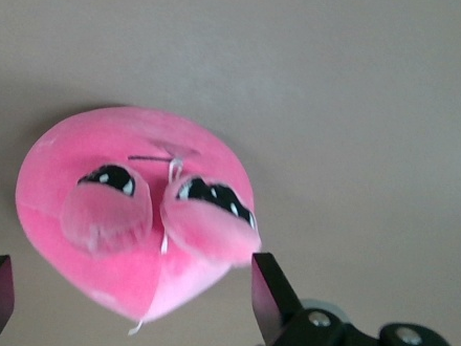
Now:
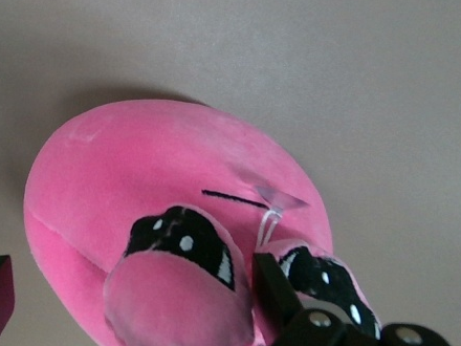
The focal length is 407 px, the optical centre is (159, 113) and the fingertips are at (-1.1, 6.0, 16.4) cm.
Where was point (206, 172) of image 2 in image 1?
[130, 145]
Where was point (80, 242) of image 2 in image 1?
[52, 209]
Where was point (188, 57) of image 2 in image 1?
[125, 75]
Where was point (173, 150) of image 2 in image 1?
[106, 136]
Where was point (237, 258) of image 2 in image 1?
[139, 183]
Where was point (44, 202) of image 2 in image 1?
[27, 192]
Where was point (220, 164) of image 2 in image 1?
[141, 139]
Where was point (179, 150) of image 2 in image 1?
[111, 135]
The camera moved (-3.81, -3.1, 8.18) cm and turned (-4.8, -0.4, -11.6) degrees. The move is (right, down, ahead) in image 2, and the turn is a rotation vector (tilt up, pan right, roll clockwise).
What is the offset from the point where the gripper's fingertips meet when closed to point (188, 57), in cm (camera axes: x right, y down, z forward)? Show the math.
Match in image 1: (125, 75)
Lens distortion: small
With the camera's turn undone = (125, 75) rotated by (4.8, 0.4, 11.6) degrees = (139, 35)
Parallax in x = 139 - 188 = -49 px
Pixels from centre = 139 - 159 = -20 px
Depth = (focal length * move right - pixels from centre * move ahead) / parallax = (407 * (-3.81) - (-20) * 8.18) / (-49) = (-1550.67 - (-163.6)) / (-49) = -1387.07 / (-49) = 28.3 cm
Right of the camera = (x - centre x) * depth / focal length = (188 - 159) * 28.3 / 407 = 2.0 cm
Down from the camera = (y - centre y) * depth / focal length = (57 - 113) * 28.3 / 407 = -3.9 cm
From the fingertips = (right, down, depth) - fingertips = (2.0, -3.9, 28.3) - (-1.1, 6.0, 16.4) = (3.1, -9.9, 11.9) cm
Between the fingers? no
